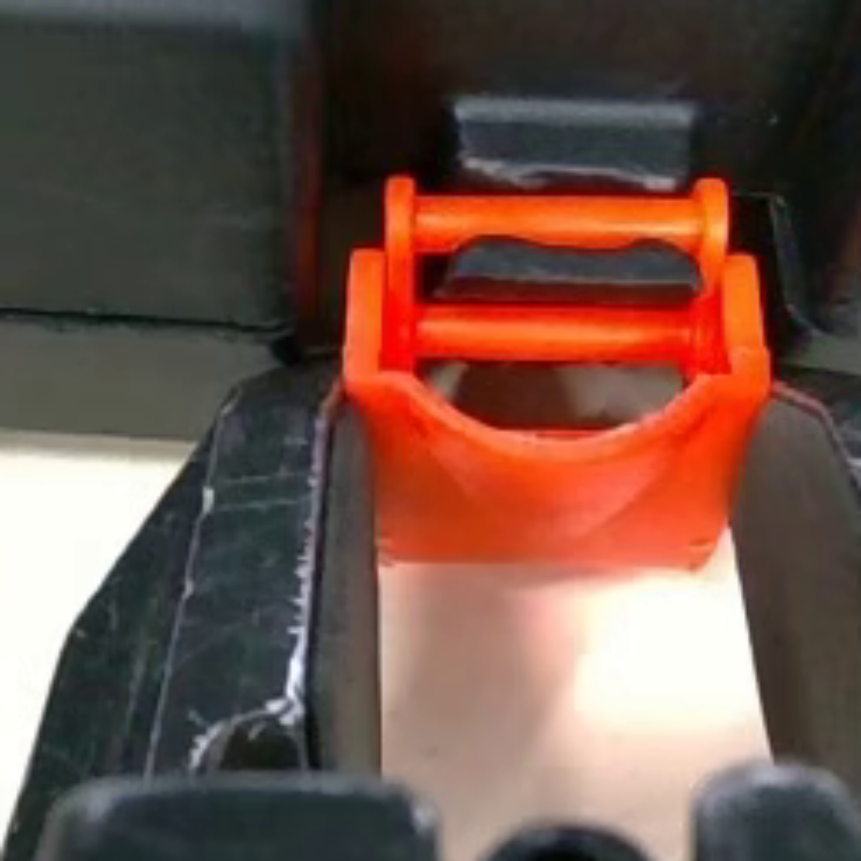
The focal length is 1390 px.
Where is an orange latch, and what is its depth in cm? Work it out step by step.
Pixel: (631, 495)
Opposite edges: (344, 370), (767, 375)
Span in the image = √((767 - 344)² + (375 - 370)²) = 423 px
True span ≈ 2.8 cm
Depth = focal length · true span / span in the image = 1390 · 2.8 / 423 = 9.2 cm
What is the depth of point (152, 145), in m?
0.077
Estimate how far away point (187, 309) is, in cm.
9.4
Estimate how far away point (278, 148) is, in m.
0.078
